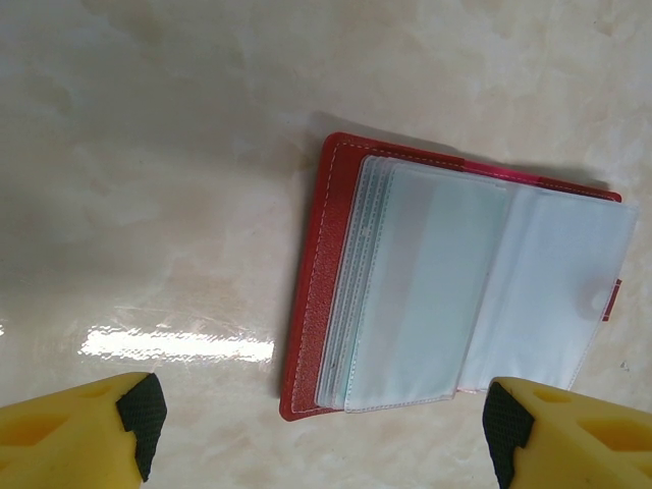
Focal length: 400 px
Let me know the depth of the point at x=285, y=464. 16.4cm
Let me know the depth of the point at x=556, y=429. 6.7cm
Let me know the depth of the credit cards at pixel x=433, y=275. 14.9cm
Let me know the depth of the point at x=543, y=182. 16.8cm
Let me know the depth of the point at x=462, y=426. 20.2cm
